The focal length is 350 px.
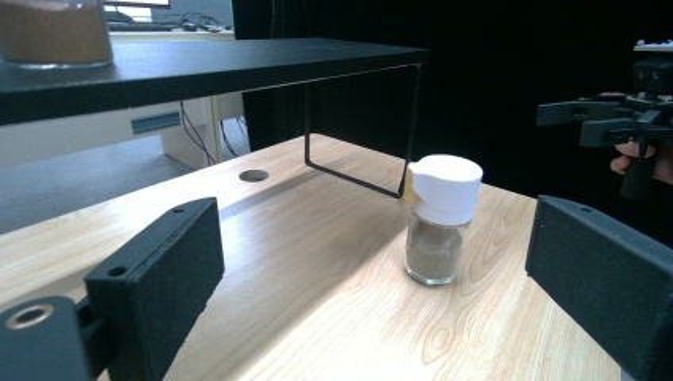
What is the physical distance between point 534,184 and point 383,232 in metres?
0.812

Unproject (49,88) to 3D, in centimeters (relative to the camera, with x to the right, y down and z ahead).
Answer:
(-15.0, -5.4, 17.9)

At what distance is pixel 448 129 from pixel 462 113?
0.077 m

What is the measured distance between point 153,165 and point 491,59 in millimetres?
2103

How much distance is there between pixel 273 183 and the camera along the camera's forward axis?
2.359 ft

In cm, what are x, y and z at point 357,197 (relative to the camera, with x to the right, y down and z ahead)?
(4.2, 1.3, 68.0)

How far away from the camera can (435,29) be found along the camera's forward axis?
1.178m

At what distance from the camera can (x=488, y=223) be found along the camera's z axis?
1.967 feet

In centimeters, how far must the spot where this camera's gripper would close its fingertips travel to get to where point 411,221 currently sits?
34.5

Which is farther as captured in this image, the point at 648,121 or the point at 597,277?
the point at 648,121

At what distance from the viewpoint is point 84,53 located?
230 millimetres

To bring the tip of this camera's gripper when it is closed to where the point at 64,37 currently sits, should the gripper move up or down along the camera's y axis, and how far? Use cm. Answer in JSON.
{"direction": "up", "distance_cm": 10.6}

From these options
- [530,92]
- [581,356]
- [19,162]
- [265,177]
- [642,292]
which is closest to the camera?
[642,292]

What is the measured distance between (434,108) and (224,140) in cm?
138.9

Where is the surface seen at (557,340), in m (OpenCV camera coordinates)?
(0.246, 0.166, 0.380)

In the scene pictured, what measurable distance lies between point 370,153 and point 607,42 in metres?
0.705

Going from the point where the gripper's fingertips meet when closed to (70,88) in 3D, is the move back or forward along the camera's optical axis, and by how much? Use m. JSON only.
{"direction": "forward", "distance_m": 0.072}

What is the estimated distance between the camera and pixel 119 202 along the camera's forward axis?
612 mm

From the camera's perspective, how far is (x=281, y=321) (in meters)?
0.392

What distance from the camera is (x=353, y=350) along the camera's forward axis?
0.362 metres

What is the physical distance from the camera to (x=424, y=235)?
43.2cm

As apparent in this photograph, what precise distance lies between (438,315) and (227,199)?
1.390 ft

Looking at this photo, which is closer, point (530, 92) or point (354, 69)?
point (354, 69)

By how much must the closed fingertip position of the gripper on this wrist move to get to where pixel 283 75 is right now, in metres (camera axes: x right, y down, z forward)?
(-0.056, -0.109, 0.189)

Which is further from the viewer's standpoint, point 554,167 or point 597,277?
point 554,167

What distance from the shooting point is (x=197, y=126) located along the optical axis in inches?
77.83

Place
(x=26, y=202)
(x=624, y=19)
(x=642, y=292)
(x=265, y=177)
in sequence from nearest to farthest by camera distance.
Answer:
1. (x=642, y=292)
2. (x=265, y=177)
3. (x=624, y=19)
4. (x=26, y=202)
